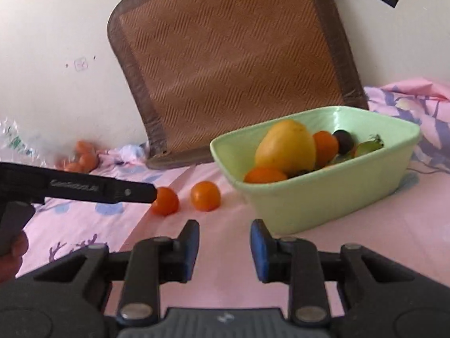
which direction in depth does the woven brown cushion at x=237, y=39 travel to get to the pale green basket at x=294, y=205: farther from the camera or closer to it?
closer

Is the woven brown cushion at x=237, y=39 a place that the orange at x=204, y=194 reaches by moving closer to the camera or farther from the camera?
farther

State whether the pale green basket at x=294, y=205 lies to the right or left of the orange at x=204, y=194 as seen in the image.
right

Is the orange at x=204, y=194 narrow enough to fit between gripper fingers that open to 0.01 m?
nope

If the pale green basket at x=294, y=205 were slid to the woven brown cushion at x=237, y=39, which way would it move in the image, down or up?
up

